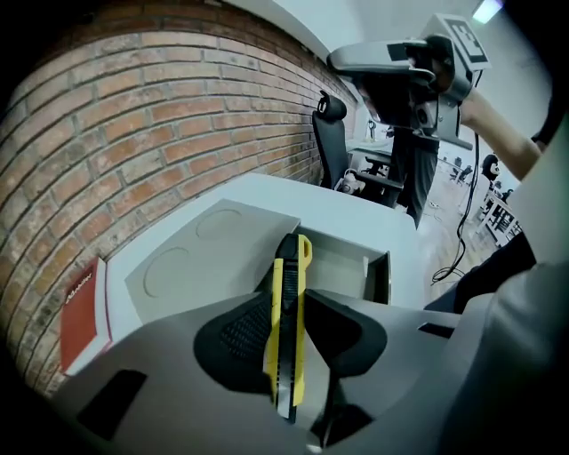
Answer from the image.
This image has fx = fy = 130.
<question>distance the open box located at (347, 267) and the yellow utility knife located at (289, 267)
(Unit: centimeters) Answer in a sentence.</question>
<answer>The 3D distance between the open box located at (347, 267) and the yellow utility knife located at (289, 267) comes to 12.9 cm.</answer>
<question>What's the depth of the surface at (308, 172) in this frame in centimeters? Answer in a sentence.</question>
<answer>The camera is separated from the surface at (308, 172) by 98.4 cm.</answer>
<question>Is the yellow utility knife located at (289, 267) or the open box located at (347, 267) the nearer one? Answer in a sentence.</question>
<answer>In the depth comparison of the yellow utility knife located at (289, 267) and the open box located at (347, 267), the closer one is the yellow utility knife.</answer>
<question>how far away is the surface at (257, 192) from the camera in this shot
(Unit: centimeters) Answer in a sentence.</question>
<answer>In camera coordinates, the surface at (257, 192) has a depth of 38.3 cm.</answer>
<question>Give me the range from the camera to the surface at (172, 168). (Unit: centimeters) Answer in a sentence.</question>
<answer>In camera coordinates, the surface at (172, 168) has a depth of 28.6 cm.</answer>
<question>Can you tell me whether the surface at (373, 315) or the surface at (170, 299) is closer to the camera? Answer in a sentence.</question>
<answer>Of the surface at (373, 315) and the surface at (170, 299), nearest the camera position is the surface at (373, 315).</answer>
<question>I'd like the distance from the camera to the surface at (279, 302). (Unit: centimeters) Answer in a sentence.</question>
<answer>The distance from the camera to the surface at (279, 302) comes out to 10.3 cm.</answer>
<question>How far does the camera sit from the surface at (185, 278) in centimeters? Answer in a sentence.</question>
<answer>The camera is separated from the surface at (185, 278) by 13.1 cm.</answer>
